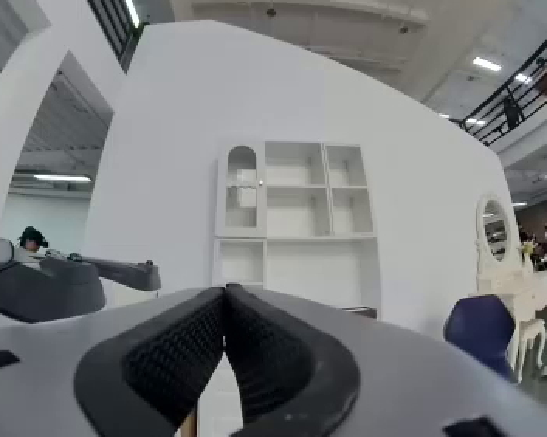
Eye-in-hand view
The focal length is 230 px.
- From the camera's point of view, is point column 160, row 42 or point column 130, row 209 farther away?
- Point column 160, row 42 is the more distant one.
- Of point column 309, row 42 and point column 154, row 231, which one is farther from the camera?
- That's point column 309, row 42.
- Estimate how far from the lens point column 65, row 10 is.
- 2.4 feet or so.
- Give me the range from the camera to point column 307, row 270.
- Depth: 5.2 feet.
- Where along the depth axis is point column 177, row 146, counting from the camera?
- It's 5.3 feet away.
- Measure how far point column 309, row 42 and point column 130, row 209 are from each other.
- Estimated: 18.4 feet.
